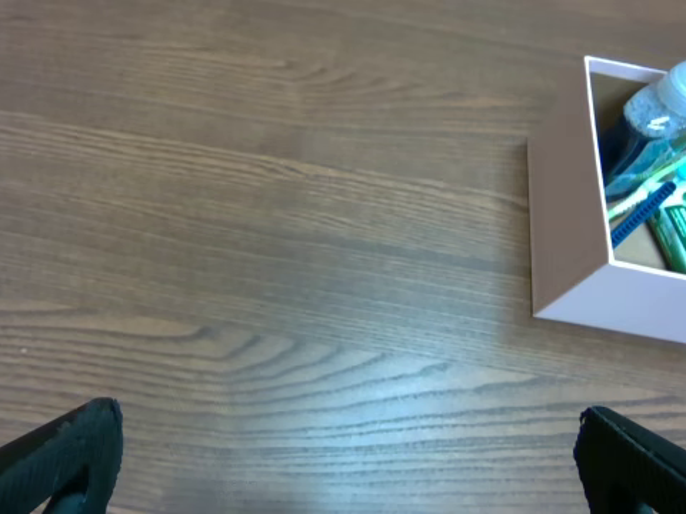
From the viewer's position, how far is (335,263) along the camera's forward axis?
0.37 metres

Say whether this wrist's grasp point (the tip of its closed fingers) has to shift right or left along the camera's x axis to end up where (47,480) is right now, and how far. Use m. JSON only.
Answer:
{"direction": "left", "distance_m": 0.048}

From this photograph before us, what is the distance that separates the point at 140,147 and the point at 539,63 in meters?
0.42

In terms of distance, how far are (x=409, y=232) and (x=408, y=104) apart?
144 mm

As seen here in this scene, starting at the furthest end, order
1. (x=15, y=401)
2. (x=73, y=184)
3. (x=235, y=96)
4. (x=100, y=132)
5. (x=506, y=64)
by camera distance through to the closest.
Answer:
(x=506, y=64), (x=235, y=96), (x=100, y=132), (x=73, y=184), (x=15, y=401)

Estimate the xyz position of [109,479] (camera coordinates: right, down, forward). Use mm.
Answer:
(-46, 44, 91)

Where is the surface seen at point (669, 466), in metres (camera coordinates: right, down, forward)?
(0.049, 0.031, 0.068)

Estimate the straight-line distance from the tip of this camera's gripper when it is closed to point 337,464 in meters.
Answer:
0.23

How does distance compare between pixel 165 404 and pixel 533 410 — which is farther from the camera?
pixel 533 410

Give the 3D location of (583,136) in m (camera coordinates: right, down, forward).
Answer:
(0.174, -0.087, 0.330)

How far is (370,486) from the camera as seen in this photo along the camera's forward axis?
300mm

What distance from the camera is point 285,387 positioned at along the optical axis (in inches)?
12.73

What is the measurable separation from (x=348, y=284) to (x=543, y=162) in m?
0.20

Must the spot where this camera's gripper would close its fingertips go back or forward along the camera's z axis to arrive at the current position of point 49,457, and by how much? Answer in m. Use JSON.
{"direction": "back", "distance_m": 0.022}

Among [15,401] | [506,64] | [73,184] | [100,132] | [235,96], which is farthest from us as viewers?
[506,64]

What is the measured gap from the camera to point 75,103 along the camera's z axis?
0.42 m

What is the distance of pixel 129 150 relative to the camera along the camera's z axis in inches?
15.71

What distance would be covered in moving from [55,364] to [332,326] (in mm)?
191

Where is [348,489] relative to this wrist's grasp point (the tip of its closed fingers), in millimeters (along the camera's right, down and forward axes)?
(2, 116, 204)

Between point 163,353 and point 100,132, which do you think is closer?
point 163,353

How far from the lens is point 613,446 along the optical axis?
81mm

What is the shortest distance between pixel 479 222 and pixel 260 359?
21.7cm

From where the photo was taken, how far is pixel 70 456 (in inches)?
3.11

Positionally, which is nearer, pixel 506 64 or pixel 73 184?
pixel 73 184

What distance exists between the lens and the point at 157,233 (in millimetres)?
367

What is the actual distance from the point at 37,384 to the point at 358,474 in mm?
220

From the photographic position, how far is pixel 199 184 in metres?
0.39
